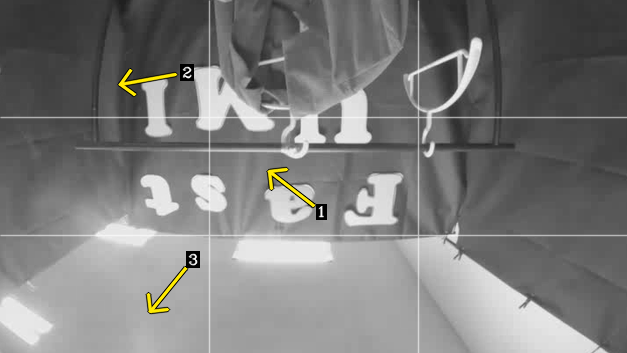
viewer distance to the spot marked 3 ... 1994mm.
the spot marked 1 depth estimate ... 1266mm.
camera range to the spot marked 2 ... 929mm.
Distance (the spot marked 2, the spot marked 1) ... 809mm.
